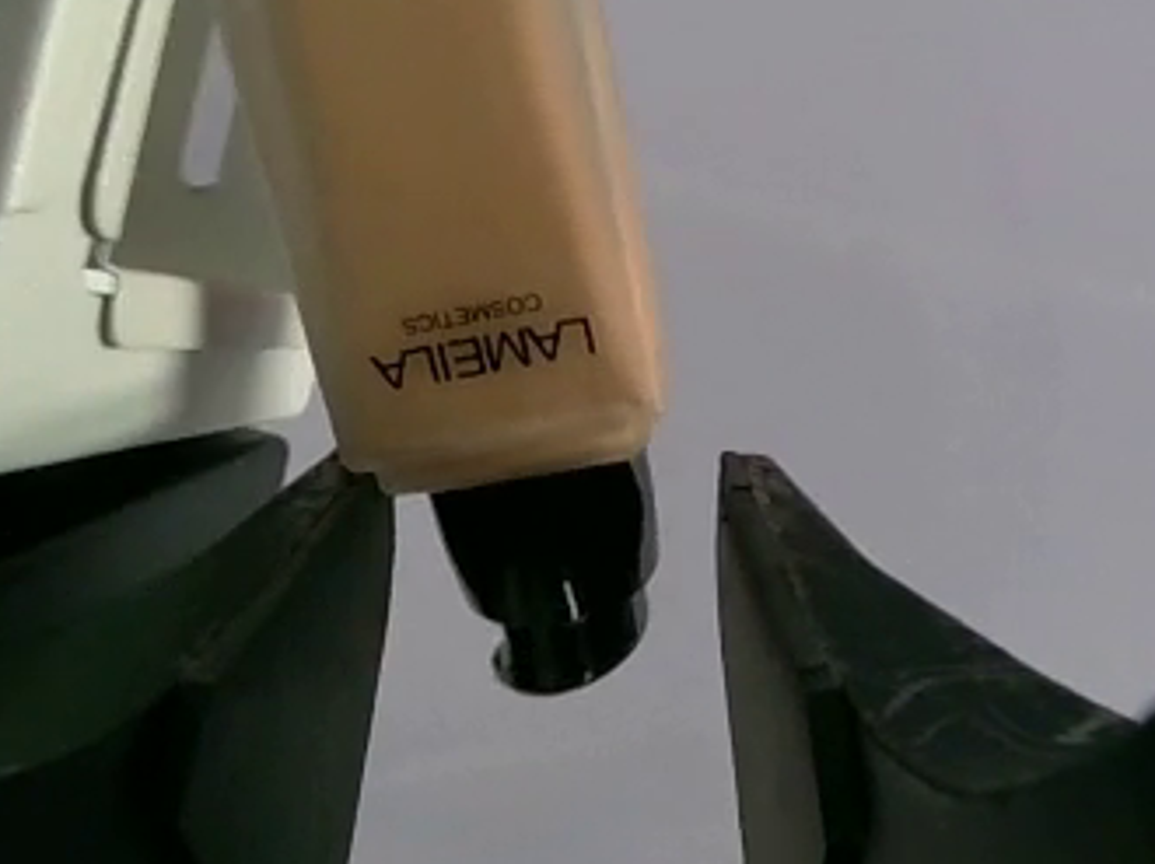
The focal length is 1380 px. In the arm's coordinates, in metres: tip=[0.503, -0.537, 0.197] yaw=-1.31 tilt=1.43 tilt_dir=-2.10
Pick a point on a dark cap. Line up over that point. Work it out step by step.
Dark cap: pixel (568, 564)
Going straight down, the gripper lands at: (232, 412)
Error right in the image ~ -0.005 m (measured parallel to the ground, though from here the point appears right of the landing spot)
Error up in the image ~ 0.013 m (measured parallel to the ground, though from here the point appears below the landing spot)
Image right, in the arm's axes = (cos(yaw), sin(yaw)) = (cos(-1.31), sin(-1.31)) = (0.258, -0.966)
Image up, in the arm's axes = (-sin(yaw), cos(yaw)) = (0.966, 0.258)
Move = error right * image right + error up * image up = -0.005 * (0.258, -0.966) + 0.013 * (0.966, 0.258) = (0.011, 0.008) m
New position = tip + move = (0.503, -0.537) + (0.011, 0.008) = (0.514, -0.529) m
Distance to move = sqrt(0.011**2 + 0.008**2) = 0.014 m
Already lined up (within 0.02 m)? 0.014 < 0.02, so yes
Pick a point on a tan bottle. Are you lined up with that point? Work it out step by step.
Tan bottle: pixel (435, 138)
Going straight down, the gripper lands at: (232, 412)
Error right in the image ~ 0.033 m
Error up in the image ~ 0.031 m
Image right, in the arm's axes = (cos(yaw), sin(yaw)) = (cos(-1.31), sin(-1.31)) = (0.258, -0.966)
Image up, in the arm's axes = (-sin(yaw), cos(yaw)) = (0.966, 0.258)
Move = error right * image right + error up * image up = 0.033 * (0.258, -0.966) + 0.031 * (0.966, 0.258) = (0.038, -0.024) m
New position = tip + move = (0.503, -0.537) + (0.038, -0.024) = (0.541, -0.561) m
Distance to move = sqrt(0.038**2 + (-0.024)**2) = 0.045 m
Lined up (within 0.02 m)? 0.045 >= 0.02, so no
